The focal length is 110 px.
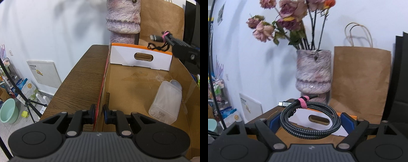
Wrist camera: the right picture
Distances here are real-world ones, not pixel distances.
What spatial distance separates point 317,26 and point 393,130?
0.456m

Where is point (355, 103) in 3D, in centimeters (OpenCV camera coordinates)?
(15.9, 7.4, 34.0)

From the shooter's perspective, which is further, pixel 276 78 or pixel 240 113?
pixel 240 113

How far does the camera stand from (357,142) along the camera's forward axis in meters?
0.058

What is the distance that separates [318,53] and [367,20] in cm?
23.3

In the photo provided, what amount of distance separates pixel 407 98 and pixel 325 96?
0.293m

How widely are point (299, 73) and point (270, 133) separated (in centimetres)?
31.2

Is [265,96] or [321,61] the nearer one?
[321,61]

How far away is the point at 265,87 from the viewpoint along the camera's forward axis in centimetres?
71.3

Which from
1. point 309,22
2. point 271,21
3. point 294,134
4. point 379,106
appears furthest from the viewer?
point 271,21

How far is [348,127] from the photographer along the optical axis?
103mm

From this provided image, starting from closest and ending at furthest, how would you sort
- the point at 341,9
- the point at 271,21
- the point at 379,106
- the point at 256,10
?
the point at 379,106 → the point at 341,9 → the point at 271,21 → the point at 256,10

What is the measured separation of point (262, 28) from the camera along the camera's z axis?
11.70 inches

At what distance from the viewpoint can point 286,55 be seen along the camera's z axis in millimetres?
554

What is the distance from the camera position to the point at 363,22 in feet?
1.083

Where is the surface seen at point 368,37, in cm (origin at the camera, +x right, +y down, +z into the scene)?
(21.7, -16.3, 33.4)

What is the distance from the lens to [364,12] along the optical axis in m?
0.316

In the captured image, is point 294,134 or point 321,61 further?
point 321,61

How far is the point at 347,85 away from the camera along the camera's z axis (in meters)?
0.357

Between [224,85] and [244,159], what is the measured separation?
5.664ft

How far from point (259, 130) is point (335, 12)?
18.14 inches

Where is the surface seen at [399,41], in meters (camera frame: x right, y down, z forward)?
(0.271, -0.124, 0.230)

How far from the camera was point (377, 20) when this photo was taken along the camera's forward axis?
0.297 m
